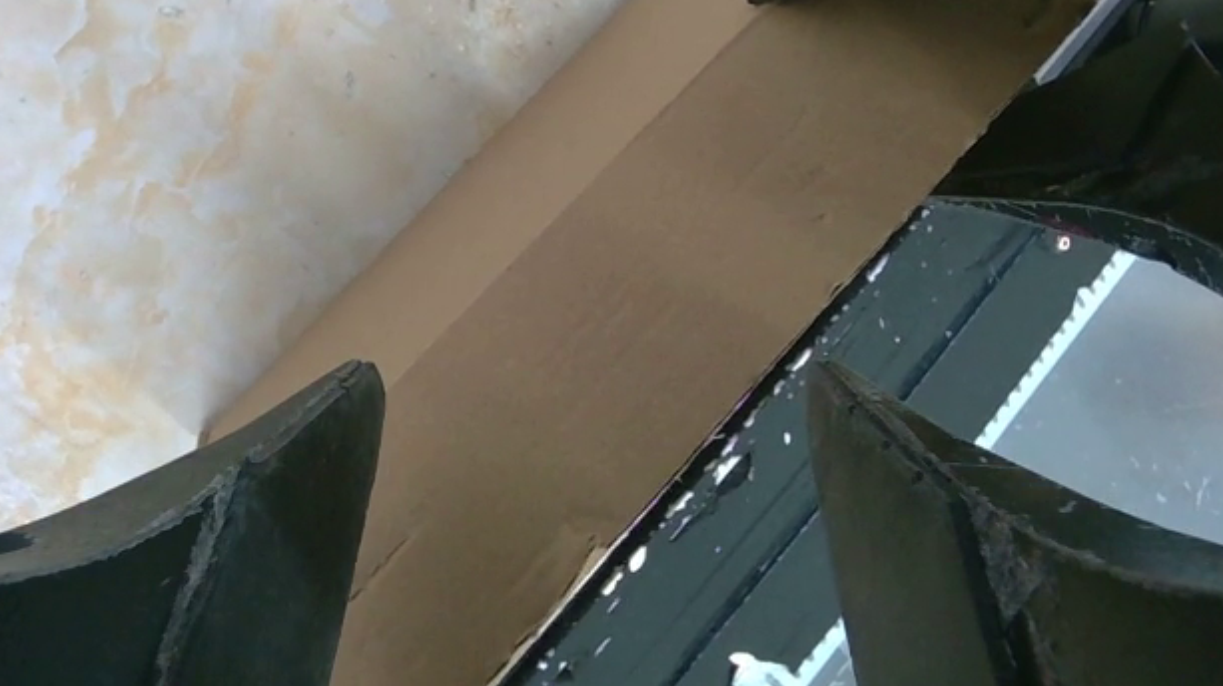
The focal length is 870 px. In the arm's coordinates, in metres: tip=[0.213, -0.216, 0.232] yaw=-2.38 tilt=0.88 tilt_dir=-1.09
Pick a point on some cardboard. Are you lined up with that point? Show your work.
Cardboard: at (629, 254)
Spot straight below the gripper: (568, 375)
Error right in the image ≈ 0.016 m
Error up in the image ≈ 0.023 m
Image right, in the arm's axes = (cos(yaw), sin(yaw)) = (cos(-2.38), sin(-2.38)) = (-0.724, -0.690)
Image up, in the arm's axes = (-sin(yaw), cos(yaw)) = (0.690, -0.724)
Move = error right × image right + error up × image up = 0.016 × (-0.724, -0.690) + 0.023 × (0.690, -0.724) = (0.004, -0.028) m
Goal = tip + move = (0.213, -0.216) + (0.004, -0.028) = (0.217, -0.244) m
Length of the move = √(0.004² + (-0.028)²) = 0.028 m
Lined up (within 0.02 m)? 0.028 ≥ 0.02, so no
